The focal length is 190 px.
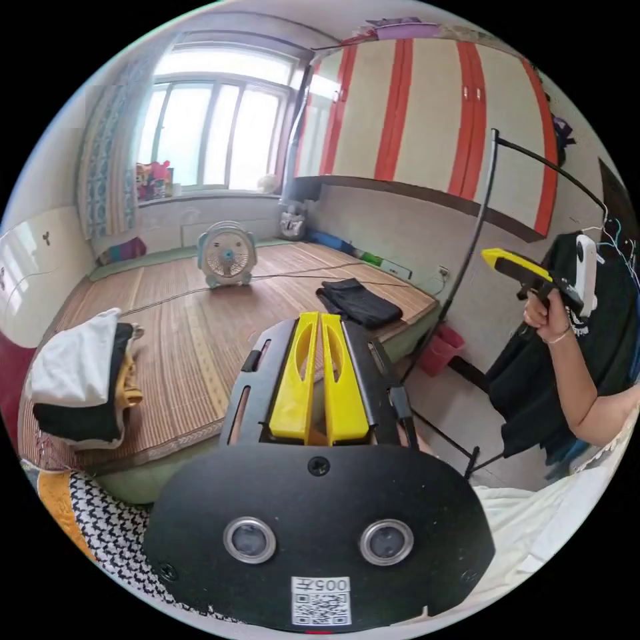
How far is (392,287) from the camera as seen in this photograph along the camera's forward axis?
1.340m

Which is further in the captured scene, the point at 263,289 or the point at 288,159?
the point at 288,159

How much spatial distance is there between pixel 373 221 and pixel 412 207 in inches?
17.75

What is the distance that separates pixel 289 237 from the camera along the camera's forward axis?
207.4 centimetres

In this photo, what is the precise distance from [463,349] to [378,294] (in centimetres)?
114.7

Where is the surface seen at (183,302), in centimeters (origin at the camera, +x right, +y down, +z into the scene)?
(-71.8, -10.7, 80.8)

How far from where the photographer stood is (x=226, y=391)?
499 millimetres

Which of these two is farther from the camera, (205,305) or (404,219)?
(404,219)

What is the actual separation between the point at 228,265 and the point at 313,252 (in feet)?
3.367

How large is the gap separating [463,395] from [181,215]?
10.625 feet

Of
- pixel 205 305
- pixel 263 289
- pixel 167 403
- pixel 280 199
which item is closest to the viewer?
pixel 167 403

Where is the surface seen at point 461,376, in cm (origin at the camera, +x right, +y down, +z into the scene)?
(141.9, 54.0, 154.8)

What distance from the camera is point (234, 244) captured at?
93.7 centimetres

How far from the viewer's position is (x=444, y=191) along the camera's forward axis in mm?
816

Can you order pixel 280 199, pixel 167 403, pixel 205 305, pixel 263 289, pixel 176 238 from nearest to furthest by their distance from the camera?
1. pixel 167 403
2. pixel 205 305
3. pixel 263 289
4. pixel 176 238
5. pixel 280 199

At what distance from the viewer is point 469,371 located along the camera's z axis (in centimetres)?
150.7

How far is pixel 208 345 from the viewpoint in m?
0.627

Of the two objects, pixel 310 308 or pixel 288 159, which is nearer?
pixel 310 308

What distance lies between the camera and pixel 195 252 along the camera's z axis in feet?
4.730

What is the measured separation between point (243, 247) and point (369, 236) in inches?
56.01

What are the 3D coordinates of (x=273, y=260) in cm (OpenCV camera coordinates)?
(-40.3, -51.5, 146.2)

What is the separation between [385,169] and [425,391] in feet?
5.642

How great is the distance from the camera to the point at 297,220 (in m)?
2.036
